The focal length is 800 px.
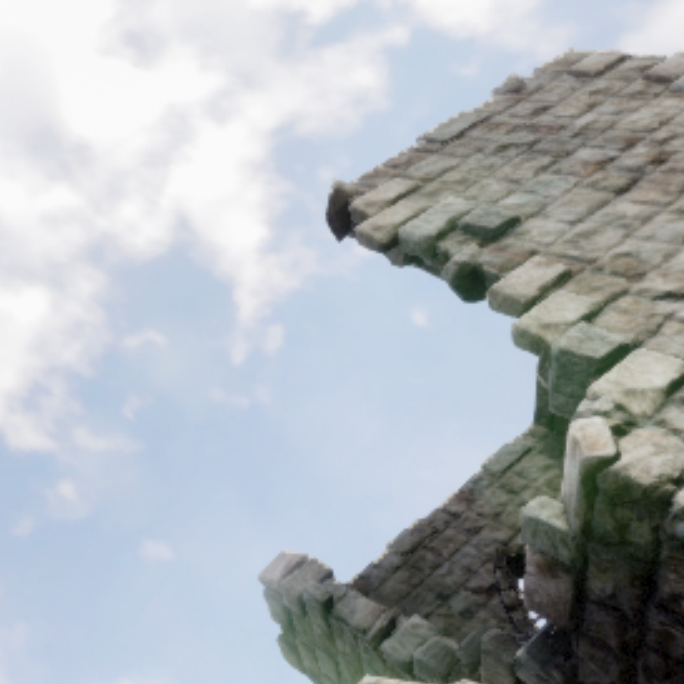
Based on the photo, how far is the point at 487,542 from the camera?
1158cm

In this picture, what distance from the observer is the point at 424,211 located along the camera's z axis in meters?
7.79

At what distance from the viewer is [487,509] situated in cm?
1211

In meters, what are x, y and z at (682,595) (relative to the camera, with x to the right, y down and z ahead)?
(1.93, 1.50, 4.88)

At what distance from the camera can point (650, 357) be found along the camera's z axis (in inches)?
218

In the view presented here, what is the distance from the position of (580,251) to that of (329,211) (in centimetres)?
252

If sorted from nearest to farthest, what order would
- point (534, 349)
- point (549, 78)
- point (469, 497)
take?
point (534, 349) → point (549, 78) → point (469, 497)

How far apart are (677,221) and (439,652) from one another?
14.0 feet

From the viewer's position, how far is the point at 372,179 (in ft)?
28.2

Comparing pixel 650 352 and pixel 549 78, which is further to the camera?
pixel 549 78

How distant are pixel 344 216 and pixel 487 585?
5.59m

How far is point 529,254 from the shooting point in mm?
6921

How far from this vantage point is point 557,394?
5.85 m

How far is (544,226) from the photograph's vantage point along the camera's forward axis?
286 inches

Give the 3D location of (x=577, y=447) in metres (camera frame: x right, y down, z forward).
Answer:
(1.34, 0.66, 4.98)

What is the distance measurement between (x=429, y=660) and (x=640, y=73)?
659 centimetres

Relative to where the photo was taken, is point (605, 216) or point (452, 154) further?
point (452, 154)

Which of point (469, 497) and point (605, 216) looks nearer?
point (605, 216)

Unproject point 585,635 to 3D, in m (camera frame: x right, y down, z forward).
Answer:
(1.65, 2.07, 5.71)

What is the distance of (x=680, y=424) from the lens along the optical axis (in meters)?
5.06

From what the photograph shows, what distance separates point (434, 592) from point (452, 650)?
10.7ft

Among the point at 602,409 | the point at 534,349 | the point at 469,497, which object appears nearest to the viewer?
the point at 602,409

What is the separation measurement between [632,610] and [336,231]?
15.2ft
